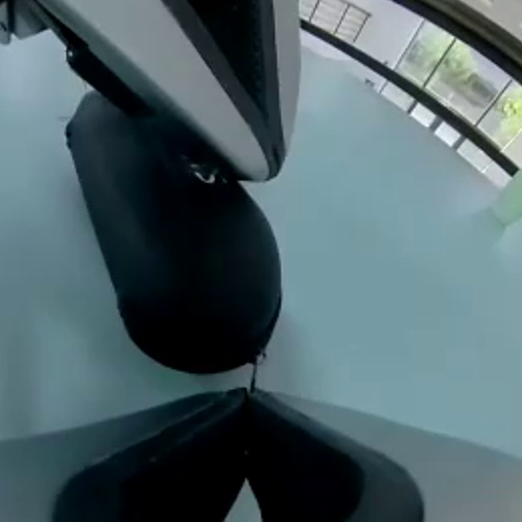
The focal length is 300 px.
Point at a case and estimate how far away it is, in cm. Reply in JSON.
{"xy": [177, 239], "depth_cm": 9.7}
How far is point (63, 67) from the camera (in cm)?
24.4
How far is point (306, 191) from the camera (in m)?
0.236
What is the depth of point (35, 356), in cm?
9.8
